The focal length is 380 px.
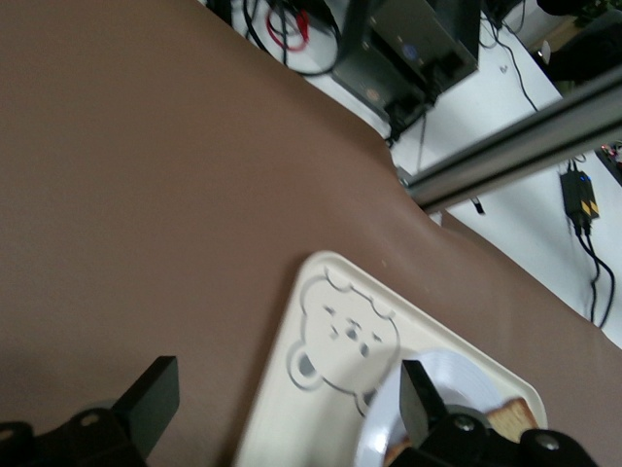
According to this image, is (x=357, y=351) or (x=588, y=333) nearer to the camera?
(x=357, y=351)

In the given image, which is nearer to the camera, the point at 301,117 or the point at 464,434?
the point at 464,434

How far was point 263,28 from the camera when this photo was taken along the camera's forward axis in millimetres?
385

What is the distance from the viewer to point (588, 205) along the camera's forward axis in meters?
0.78

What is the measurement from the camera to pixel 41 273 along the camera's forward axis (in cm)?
20.6

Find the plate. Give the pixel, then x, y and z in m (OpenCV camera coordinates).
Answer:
(383,418), at (0.051, 0.132, 0.274)

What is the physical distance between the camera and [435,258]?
429mm

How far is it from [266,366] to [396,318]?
14.5 cm

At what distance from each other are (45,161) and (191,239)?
0.10 metres

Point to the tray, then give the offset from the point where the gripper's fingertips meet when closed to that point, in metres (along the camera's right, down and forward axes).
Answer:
[282, 418], offset (-0.012, 0.064, 0.097)

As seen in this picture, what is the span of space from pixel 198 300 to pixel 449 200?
27.6 centimetres

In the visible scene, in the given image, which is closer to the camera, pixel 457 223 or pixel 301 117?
pixel 301 117

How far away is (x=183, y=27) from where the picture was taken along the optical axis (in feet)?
1.03

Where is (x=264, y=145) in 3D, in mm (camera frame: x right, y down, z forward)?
(-43, -81, 330)

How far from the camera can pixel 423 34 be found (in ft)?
1.24

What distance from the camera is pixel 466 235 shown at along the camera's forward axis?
0.48 metres

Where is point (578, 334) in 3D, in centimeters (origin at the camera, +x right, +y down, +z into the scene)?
(43.3, 15.8, 61.1)

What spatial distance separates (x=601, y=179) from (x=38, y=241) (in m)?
1.25

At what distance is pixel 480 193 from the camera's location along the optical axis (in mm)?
375
